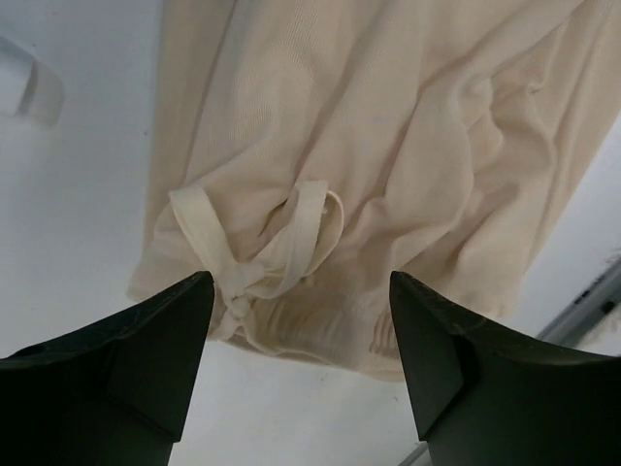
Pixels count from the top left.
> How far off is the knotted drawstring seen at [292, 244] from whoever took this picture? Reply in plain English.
The knotted drawstring seen at [292, 244] sits about 167 millimeters away.
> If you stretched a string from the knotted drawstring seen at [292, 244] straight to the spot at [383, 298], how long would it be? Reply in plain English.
55 millimeters
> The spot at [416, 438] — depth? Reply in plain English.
Approximately 266 millimeters.
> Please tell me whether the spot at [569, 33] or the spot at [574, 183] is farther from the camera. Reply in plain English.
The farther one is the spot at [574, 183].
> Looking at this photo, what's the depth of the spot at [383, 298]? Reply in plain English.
Its depth is about 187 millimeters.
